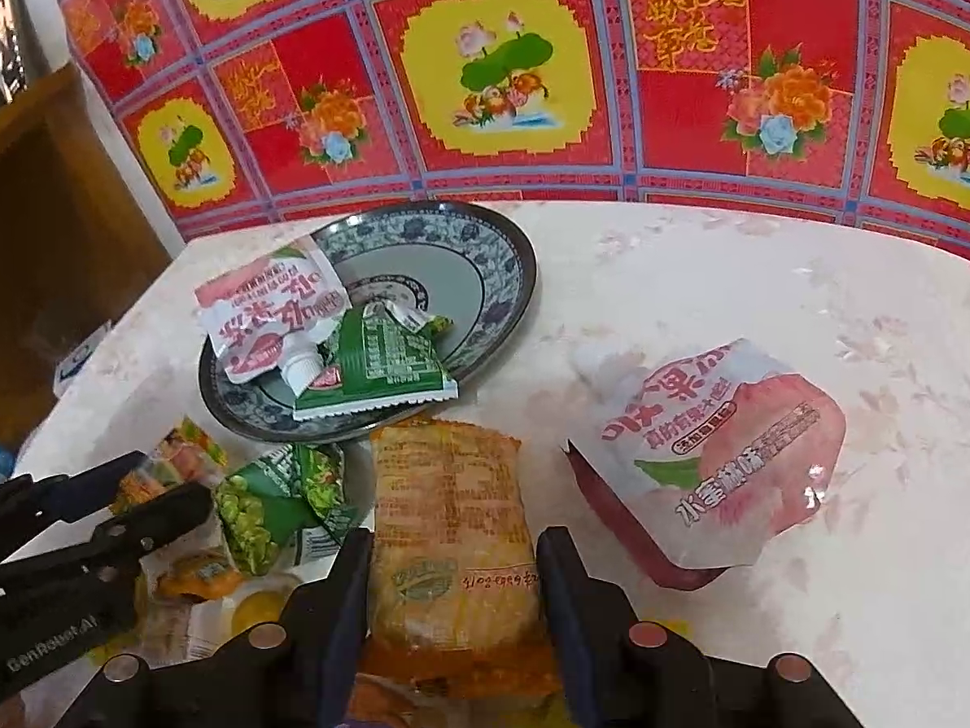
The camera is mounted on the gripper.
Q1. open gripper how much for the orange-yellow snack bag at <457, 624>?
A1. I'd say 1.4 inches.

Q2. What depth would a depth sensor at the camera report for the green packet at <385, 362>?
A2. I'd say 6.7 inches.

